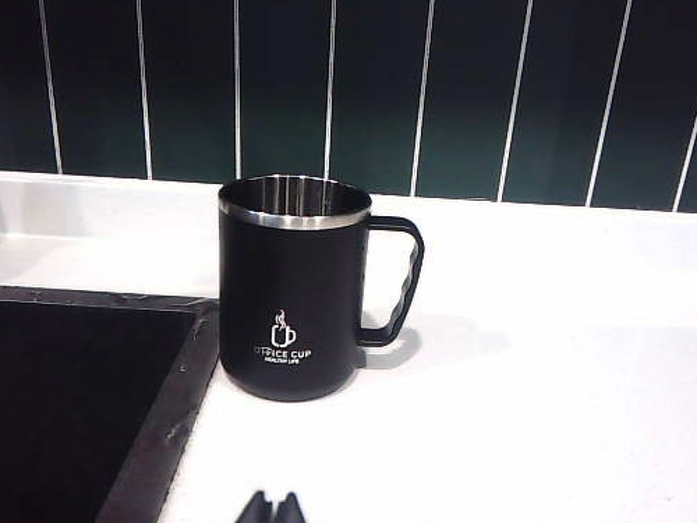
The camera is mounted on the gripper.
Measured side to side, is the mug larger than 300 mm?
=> no
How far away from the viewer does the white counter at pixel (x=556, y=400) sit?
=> 374 mm
